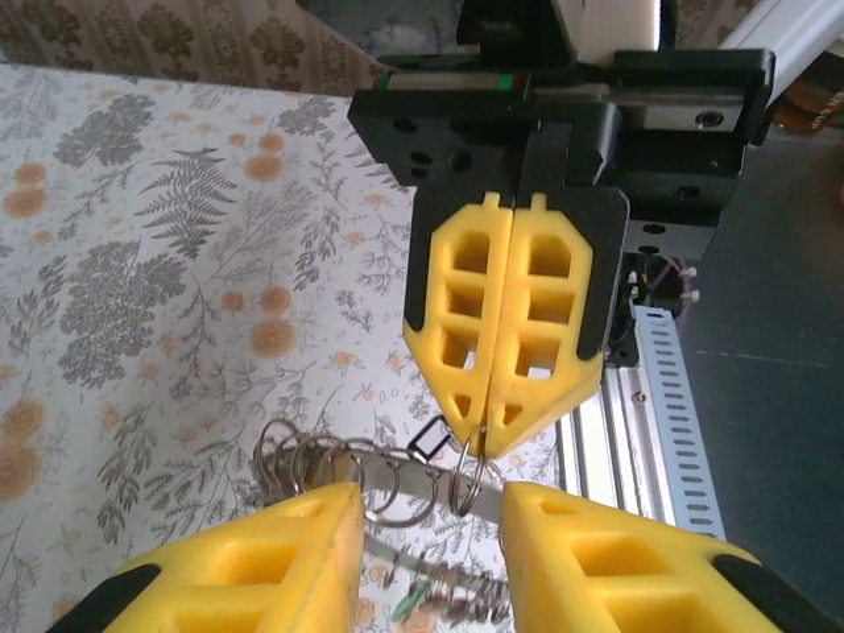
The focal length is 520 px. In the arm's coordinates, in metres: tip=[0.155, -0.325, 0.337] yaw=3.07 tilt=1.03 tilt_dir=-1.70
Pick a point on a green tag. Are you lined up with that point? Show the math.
Green tag: pixel (409, 602)
Where the gripper would land if lowered vertically: (401, 612)
Gap right in the image ≈ 0.006 m
Gap up in the image ≈ 0.006 m
Image right, in the arm's axes = (cos(yaw), sin(yaw)) = (cos(3.07), sin(3.07)) = (-0.997, 0.072)
Image up, in the arm's axes = (-sin(yaw), cos(yaw)) = (-0.072, -0.997)
Move = gap right * image right + gap up * image up = 0.006 * (-0.997, 0.072) + 0.006 * (-0.072, -0.997) = (-0.006, -0.006) m
Goal = tip + move = (0.155, -0.325) + (-0.006, -0.006) = (0.149, -0.331) m
Distance to move = sqrt((-0.006)^2 + (-0.006)^2) = 0.008 m
Lined up (within 0.02 m)? 0.008 < 0.02, so yes
